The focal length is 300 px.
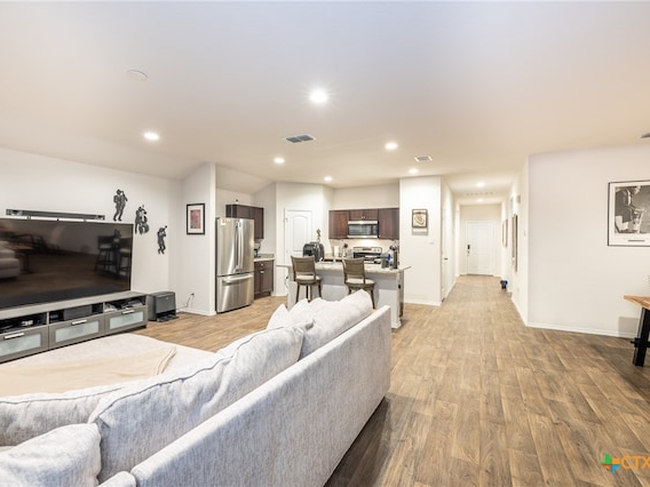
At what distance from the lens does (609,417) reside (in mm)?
2240

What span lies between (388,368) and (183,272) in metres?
4.47

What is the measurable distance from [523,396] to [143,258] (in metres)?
5.55

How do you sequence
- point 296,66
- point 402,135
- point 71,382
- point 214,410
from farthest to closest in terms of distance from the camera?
point 402,135
point 296,66
point 71,382
point 214,410

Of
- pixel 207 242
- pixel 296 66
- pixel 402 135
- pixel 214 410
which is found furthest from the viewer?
pixel 207 242

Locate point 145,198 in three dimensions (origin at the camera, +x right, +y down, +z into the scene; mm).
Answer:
(-3033, -768, 5244)

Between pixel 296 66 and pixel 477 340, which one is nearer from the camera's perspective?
pixel 296 66

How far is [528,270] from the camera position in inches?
181

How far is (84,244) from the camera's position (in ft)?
13.7

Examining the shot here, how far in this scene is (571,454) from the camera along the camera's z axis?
188 centimetres

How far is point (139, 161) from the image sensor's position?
15.7ft

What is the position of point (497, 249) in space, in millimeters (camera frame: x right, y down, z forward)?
(5878, 212, 10256)

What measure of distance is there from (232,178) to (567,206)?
577cm

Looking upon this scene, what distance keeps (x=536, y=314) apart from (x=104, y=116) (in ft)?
20.2

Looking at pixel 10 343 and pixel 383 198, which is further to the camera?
pixel 383 198

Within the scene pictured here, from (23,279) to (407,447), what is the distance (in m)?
4.48

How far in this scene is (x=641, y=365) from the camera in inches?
123

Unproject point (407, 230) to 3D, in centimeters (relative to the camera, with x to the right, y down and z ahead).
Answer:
(174, -28, 634)

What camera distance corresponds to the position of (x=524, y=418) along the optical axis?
88.3 inches

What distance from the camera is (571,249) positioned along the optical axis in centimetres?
432

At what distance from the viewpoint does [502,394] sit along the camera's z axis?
8.49ft

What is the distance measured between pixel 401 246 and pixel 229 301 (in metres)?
3.58

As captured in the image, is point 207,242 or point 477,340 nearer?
point 477,340
